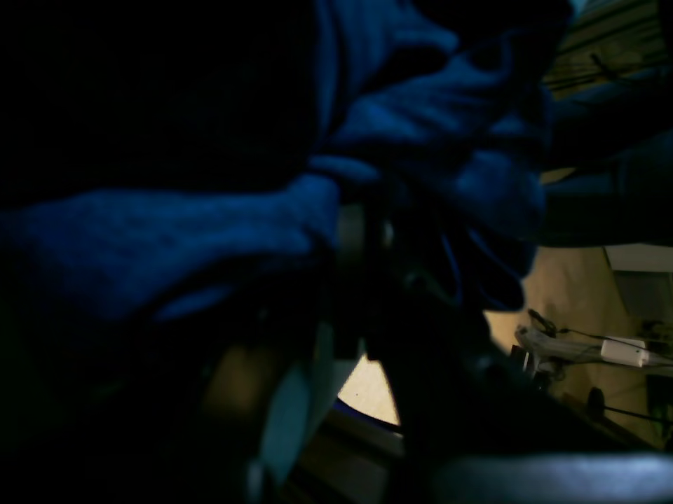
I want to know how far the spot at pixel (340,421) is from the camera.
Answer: 25.1 cm.
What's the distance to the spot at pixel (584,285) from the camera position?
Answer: 219.7 cm.
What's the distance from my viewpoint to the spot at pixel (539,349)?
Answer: 165.8 cm.
